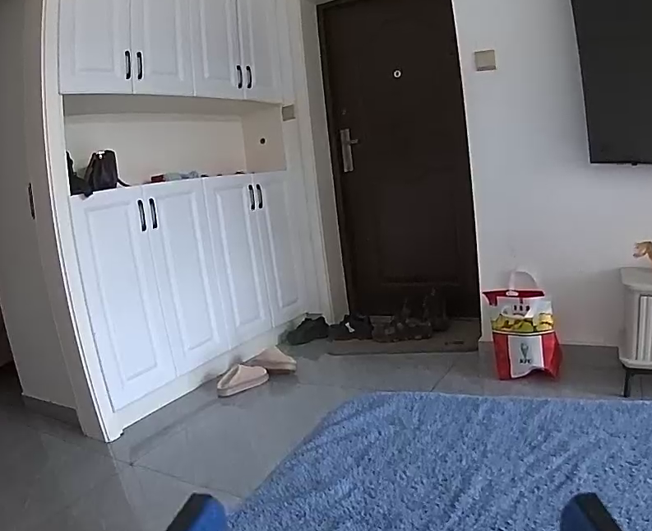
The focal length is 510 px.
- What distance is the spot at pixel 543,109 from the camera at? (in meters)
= 1.77
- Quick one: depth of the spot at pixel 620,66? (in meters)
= 1.52
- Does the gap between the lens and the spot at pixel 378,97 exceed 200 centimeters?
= Yes
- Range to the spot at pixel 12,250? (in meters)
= 2.00
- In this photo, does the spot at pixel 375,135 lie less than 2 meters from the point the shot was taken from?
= No
